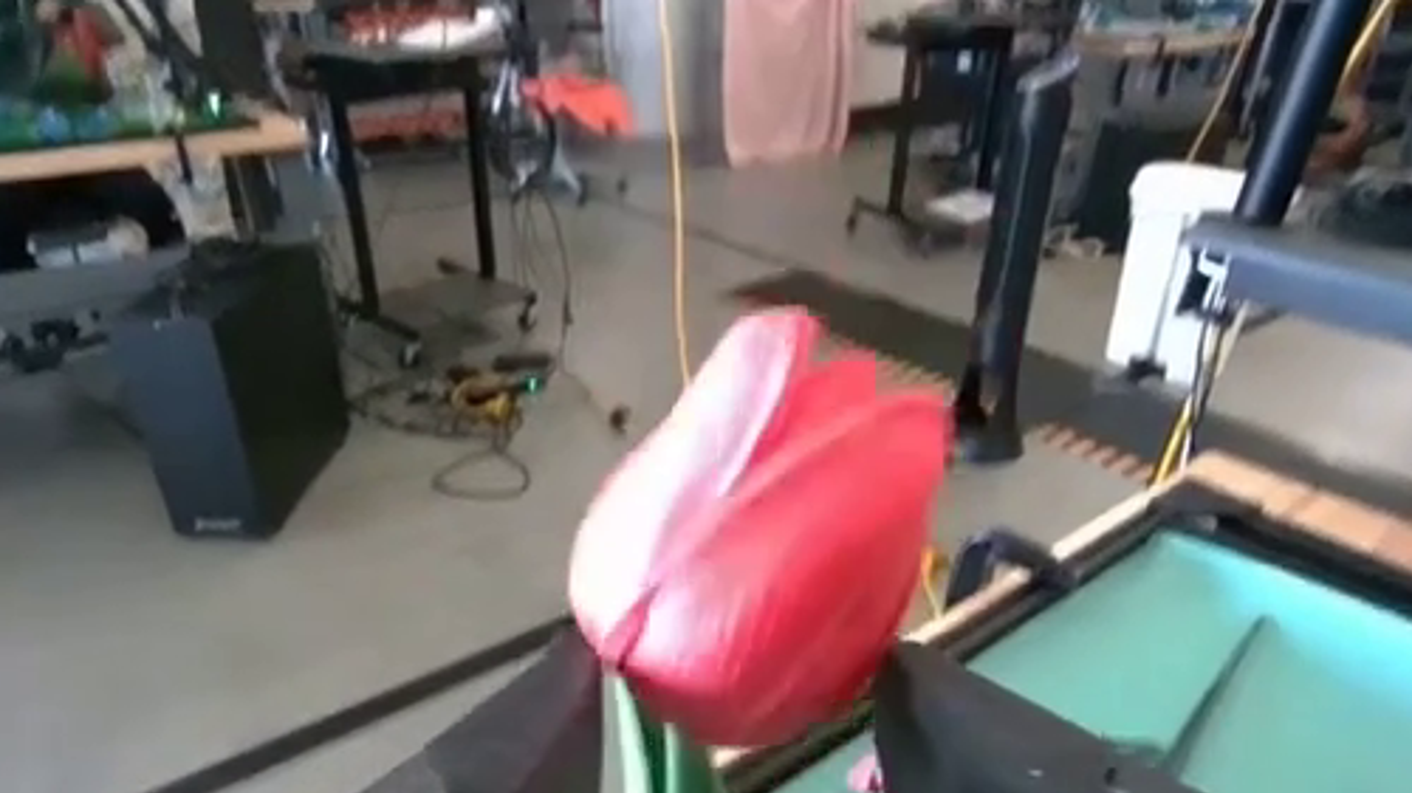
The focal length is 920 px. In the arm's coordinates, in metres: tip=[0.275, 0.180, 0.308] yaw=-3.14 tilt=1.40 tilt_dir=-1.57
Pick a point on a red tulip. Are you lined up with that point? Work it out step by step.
Red tulip: at (763, 523)
Spot straight below the gripper: (742, 676)
Gap right in the image ≈ 0.001 m
Gap up in the image ≈ -0.001 m
Image right, in the arm's axes = (cos(yaw), sin(yaw)) = (cos(-3.14), sin(-3.14)) = (-1.000, -0.002)
Image up, in the arm's axes = (-sin(yaw), cos(yaw)) = (0.002, -1.000)
Move = gap right × image right + gap up × image up = 0.001 × (-1.000, -0.002) + (-0.001) × (0.002, -1.000) = (-0.001, 0.001) m
Goal = tip + move = (0.275, 0.180) + (-0.001, 0.001) = (0.274, 0.181) m
Distance to move = √((-0.001)² + 0.001²) = 0.001 m
Lined up (within 0.02 m)? 0.001 < 0.02, so yes
